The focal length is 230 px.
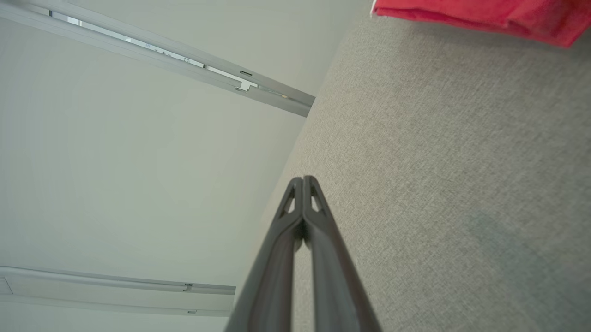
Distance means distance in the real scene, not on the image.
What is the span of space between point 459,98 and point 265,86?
60.9 centimetres

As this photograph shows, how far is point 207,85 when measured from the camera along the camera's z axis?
65.1cm

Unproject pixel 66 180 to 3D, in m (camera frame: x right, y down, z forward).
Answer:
(-0.752, 0.039, 0.707)

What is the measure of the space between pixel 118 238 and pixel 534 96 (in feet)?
3.795

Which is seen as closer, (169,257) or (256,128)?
(256,128)

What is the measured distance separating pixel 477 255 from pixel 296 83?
662 mm

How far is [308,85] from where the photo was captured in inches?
27.78

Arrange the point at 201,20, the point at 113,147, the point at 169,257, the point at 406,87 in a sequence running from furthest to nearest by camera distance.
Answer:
the point at 169,257 → the point at 113,147 → the point at 201,20 → the point at 406,87

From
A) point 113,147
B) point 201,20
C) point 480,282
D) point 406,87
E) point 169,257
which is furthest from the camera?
point 169,257

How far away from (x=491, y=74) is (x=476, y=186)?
6.9 cm

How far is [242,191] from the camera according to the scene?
869mm

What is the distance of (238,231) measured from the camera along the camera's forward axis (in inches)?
38.38

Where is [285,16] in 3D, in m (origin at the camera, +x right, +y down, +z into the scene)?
(-0.028, -0.408, 0.597)

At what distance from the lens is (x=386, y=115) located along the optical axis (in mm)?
205

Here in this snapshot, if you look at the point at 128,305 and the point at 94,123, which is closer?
the point at 94,123

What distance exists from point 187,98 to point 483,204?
716 mm

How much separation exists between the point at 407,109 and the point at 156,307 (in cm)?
134.3

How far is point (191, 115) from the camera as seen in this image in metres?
0.683

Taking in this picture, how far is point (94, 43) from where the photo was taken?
1.772ft

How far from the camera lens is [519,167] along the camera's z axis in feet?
0.360

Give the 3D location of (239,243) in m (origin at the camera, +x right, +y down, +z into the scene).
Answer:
(-0.250, 0.340, 1.013)

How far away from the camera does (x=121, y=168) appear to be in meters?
0.725

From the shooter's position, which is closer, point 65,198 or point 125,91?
point 125,91
